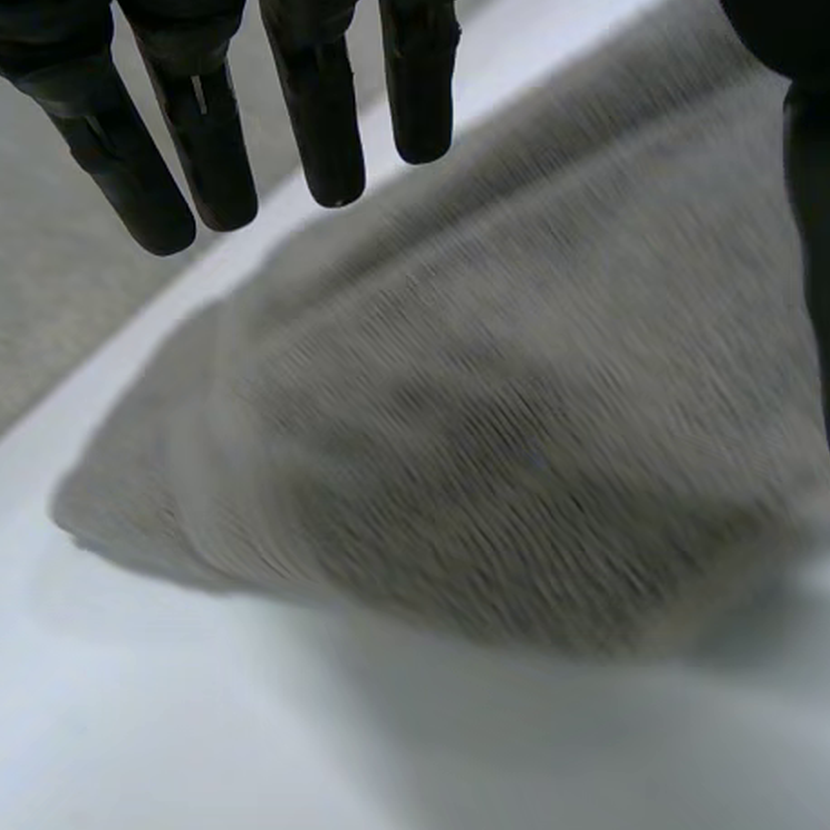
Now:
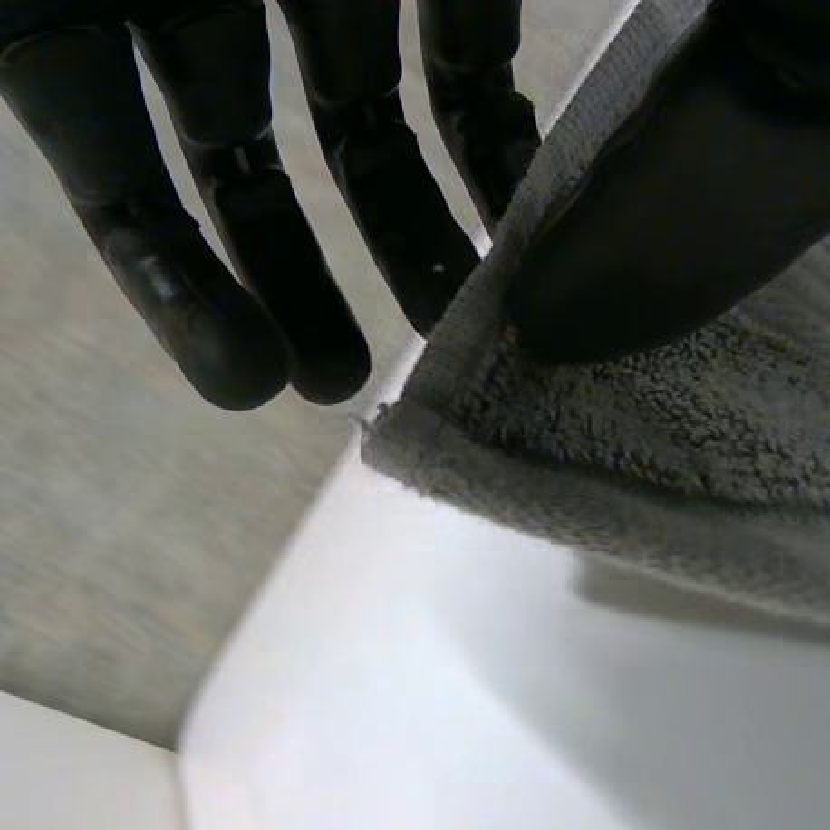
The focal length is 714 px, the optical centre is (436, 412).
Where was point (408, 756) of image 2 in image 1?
out of view
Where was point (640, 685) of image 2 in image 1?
out of view
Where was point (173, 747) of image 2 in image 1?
out of view
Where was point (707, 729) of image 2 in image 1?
out of view
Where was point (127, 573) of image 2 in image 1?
out of view
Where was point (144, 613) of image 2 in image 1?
out of view
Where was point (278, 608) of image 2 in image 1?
out of view
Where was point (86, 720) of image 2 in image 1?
out of view
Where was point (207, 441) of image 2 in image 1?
out of view
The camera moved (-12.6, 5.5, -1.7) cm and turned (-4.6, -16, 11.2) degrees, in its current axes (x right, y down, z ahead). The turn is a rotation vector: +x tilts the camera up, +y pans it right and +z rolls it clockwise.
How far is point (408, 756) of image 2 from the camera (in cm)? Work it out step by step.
Match in image 1: out of view, so can't triangulate
Depth by eye ≈ 31.8 cm
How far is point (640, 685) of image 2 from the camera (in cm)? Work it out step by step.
Match in image 1: out of view, so can't triangulate
Depth by eye ≈ 24.2 cm
